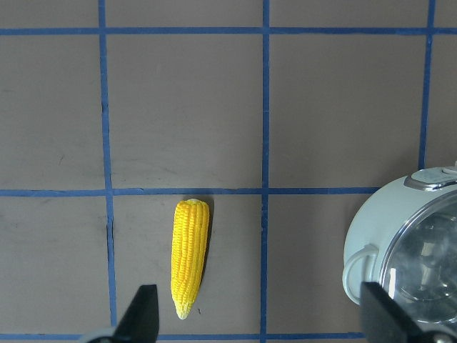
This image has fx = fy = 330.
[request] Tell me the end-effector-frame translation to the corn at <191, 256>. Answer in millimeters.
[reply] 70mm left, then 96mm down, then 308mm forward.
